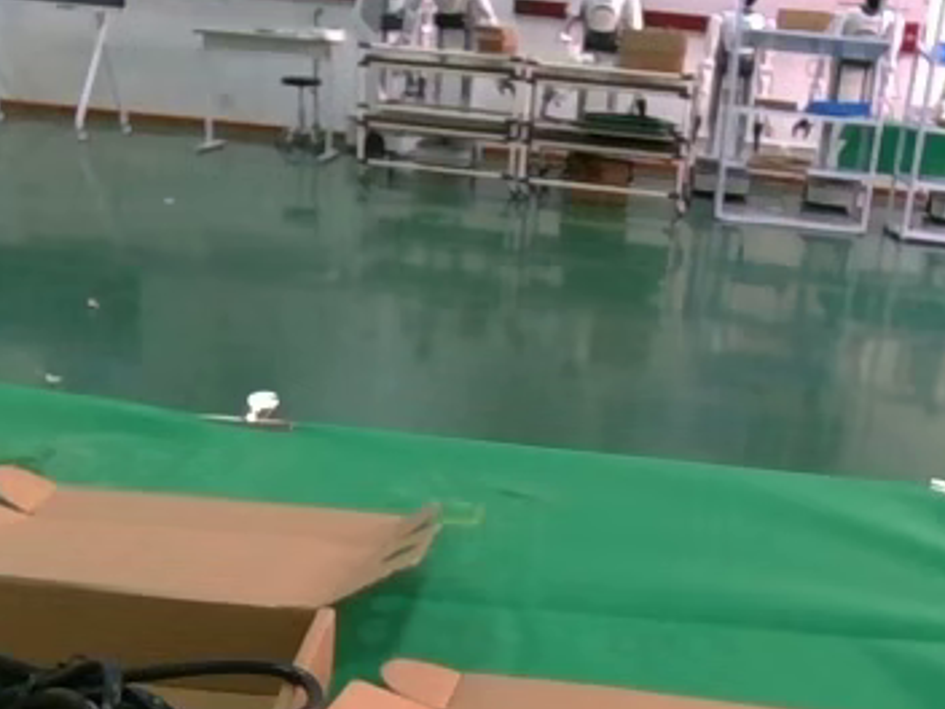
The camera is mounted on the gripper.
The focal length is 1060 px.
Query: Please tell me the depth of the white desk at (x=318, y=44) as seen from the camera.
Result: Approx. 648 cm
